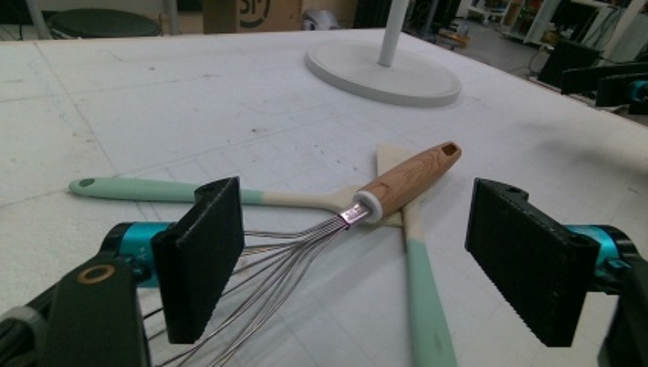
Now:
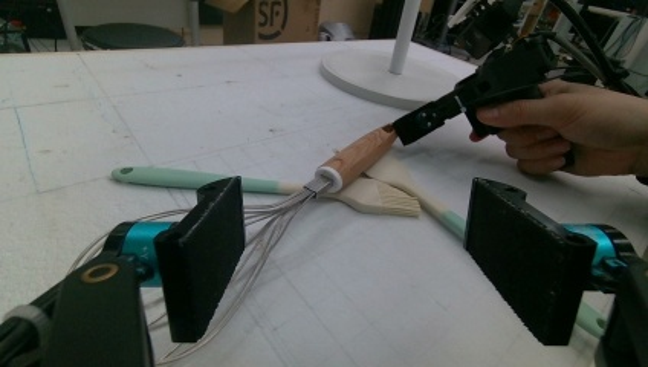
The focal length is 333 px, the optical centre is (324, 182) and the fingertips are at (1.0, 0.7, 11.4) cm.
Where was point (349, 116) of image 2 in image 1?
[337, 114]
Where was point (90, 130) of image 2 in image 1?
[46, 134]
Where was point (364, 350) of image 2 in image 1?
out of view
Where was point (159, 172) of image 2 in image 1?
[126, 183]
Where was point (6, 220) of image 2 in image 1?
out of view
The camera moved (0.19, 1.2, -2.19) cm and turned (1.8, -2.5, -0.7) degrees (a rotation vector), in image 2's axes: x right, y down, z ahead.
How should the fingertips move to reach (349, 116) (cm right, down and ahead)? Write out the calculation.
Same point in image 1: (337, 114)
Lens distortion: small
With the camera's turn undone = (337, 114) rotated by (-1.8, 2.5, 0.7) degrees = (352, 125)
Shift in y = 125 − 116 = 9 px, too small to triangulate
Depth by eye ≈ 34.8 cm
Right of the camera = (x − centre x) × depth / focal length = (349 − 324) × 34.8 / 333 = 2.6 cm
Down from the camera = (y − centre y) × depth / focal length = (116 − 182) × 34.8 / 333 = -6.9 cm
Offset = (right, down, depth) − fingertips = (2.6, -6.9, 34.8) − (1.0, 0.7, 11.4) = (1.6, -7.6, 23.4) cm
Is that point where the fingertips would close? no
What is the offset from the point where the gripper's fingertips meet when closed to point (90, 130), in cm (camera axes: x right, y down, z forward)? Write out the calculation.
Same point in image 1: (46, 134)
Lens distortion: small
With the camera's turn undone = (46, 134) rotated by (-1.8, 2.5, 0.7) degrees = (71, 143)
Shift in x = 71 − 90 = -19 px
Pixels from centre = 71 − 324 = -253 px
Depth = (focal length × move right − pixels from centre × move ahead) / shift = (333 × 0.19 − (-253) × (-2.19)) / (-19) = (63.27 − 554.07) / (-19) = -490.8 / (-19) = 25.8 cm
Right of the camera ≈ -18.3 cm
Down from the camera ≈ -4.1 cm
Offset = (right, down, depth) − fingertips = (-18.3, -4.1, 25.8) − (1.0, 0.7, 11.4) = (-19.3, -4.8, 14.4) cm
Is that point where the fingertips would close? no
